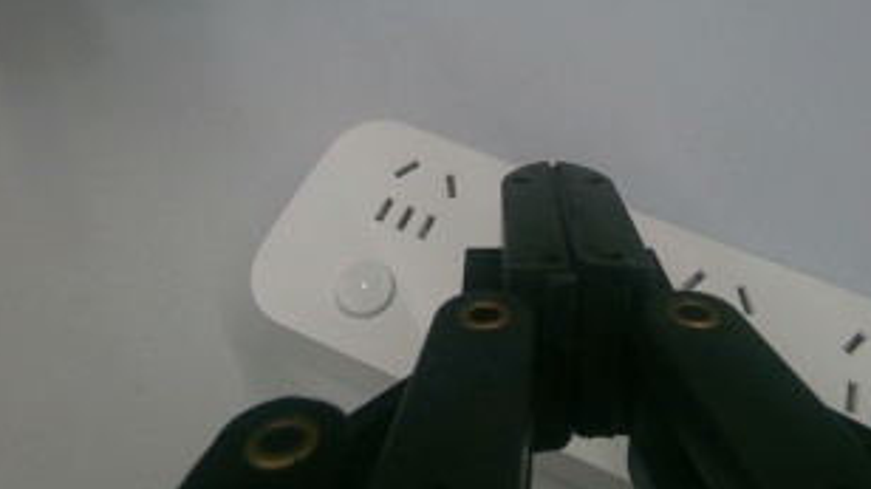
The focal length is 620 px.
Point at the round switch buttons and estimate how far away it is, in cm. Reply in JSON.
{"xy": [363, 289], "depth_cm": 15.7}
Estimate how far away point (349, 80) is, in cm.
23.7
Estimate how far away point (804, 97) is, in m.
0.243
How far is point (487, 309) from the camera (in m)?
0.073
